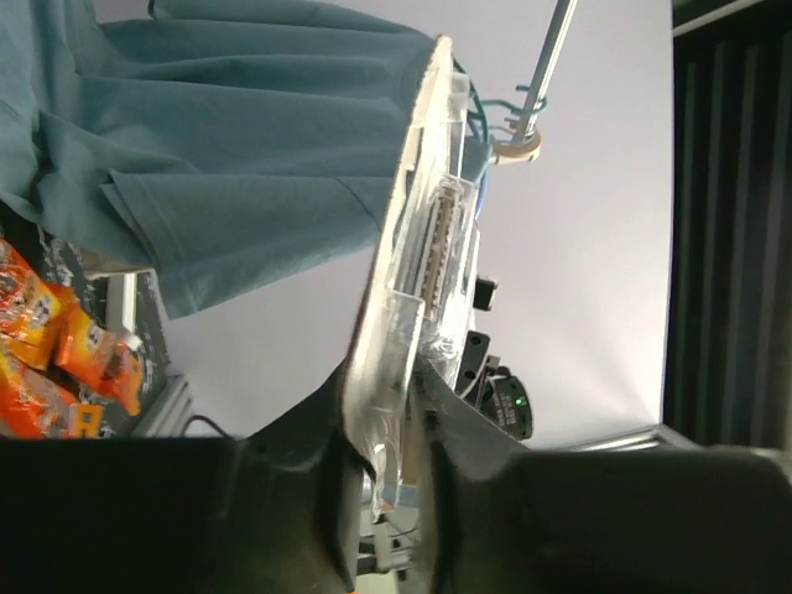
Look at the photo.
Operator: How far apart are the jaw tips and the orange pack seen at [92, 353]?
A: 833mm
B: 400mm
Robot: B
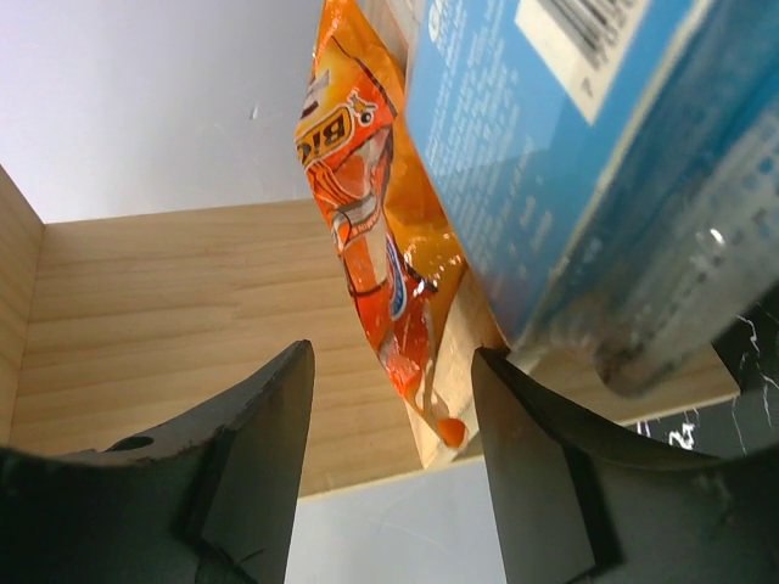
Operator: How far apart are the jaw tips and the orange pack?
A: 71mm
B: 26mm
C: 43mm
D: 119mm
Robot: C
